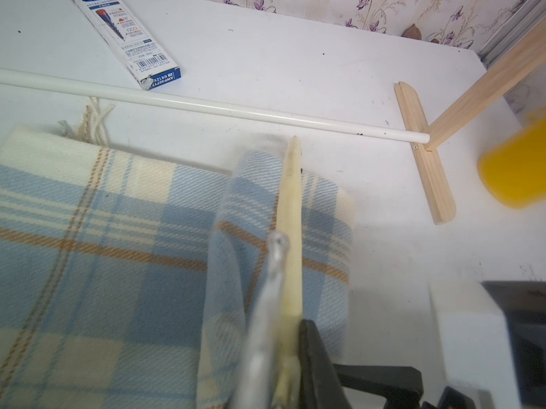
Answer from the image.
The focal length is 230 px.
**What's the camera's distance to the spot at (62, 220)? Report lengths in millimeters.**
191

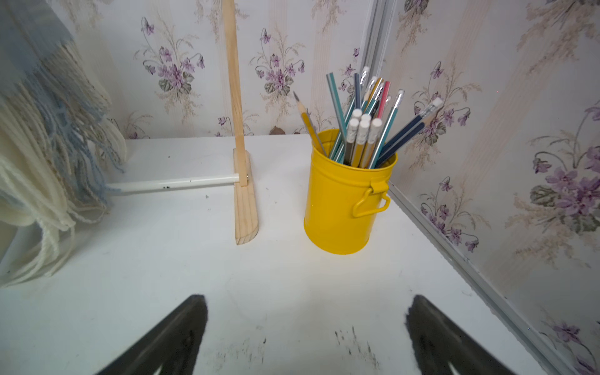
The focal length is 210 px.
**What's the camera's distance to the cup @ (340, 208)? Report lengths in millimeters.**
220

